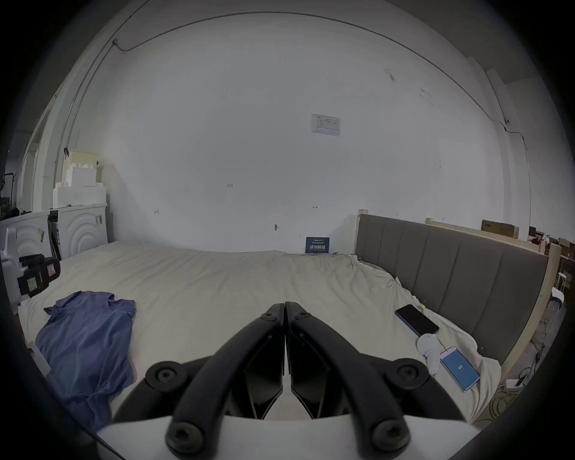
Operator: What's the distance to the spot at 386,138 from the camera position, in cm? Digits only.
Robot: 114.4
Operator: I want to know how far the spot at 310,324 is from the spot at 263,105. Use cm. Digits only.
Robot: 138.9
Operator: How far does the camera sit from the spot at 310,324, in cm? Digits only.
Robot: 7.7
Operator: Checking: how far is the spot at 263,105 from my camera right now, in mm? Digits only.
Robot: 1045
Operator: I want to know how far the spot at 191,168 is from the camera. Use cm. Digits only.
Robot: 107.9
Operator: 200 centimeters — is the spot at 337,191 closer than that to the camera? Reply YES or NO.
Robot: YES
